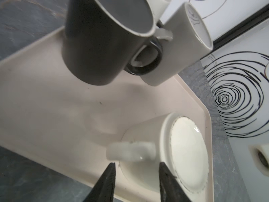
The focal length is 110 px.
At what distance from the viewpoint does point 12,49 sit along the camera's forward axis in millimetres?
127

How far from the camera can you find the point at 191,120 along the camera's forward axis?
5.36 inches

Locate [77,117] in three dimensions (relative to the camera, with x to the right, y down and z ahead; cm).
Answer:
(-6.9, 1.9, 14.0)

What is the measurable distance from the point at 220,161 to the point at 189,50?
0.331 m

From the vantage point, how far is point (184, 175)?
0.102 metres

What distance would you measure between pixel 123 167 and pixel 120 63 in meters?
0.123

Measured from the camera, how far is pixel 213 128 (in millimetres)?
355

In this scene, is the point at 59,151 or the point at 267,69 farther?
the point at 267,69

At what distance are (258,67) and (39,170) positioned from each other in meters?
0.621

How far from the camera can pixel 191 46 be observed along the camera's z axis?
155 millimetres

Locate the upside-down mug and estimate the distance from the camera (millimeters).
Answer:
(183,153), 111 millimeters

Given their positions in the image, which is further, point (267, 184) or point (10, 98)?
point (267, 184)

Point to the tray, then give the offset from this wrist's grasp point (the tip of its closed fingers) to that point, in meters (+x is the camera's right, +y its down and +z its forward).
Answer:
[37,104], offset (-0.103, -0.049, 0.028)

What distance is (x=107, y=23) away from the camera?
88 millimetres

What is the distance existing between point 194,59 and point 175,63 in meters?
0.028

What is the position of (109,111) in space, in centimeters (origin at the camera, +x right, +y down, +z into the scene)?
(-3.6, 1.5, 16.6)

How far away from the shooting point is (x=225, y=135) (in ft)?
1.292

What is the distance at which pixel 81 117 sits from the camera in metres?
0.142

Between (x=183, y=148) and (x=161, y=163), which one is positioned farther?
(x=183, y=148)
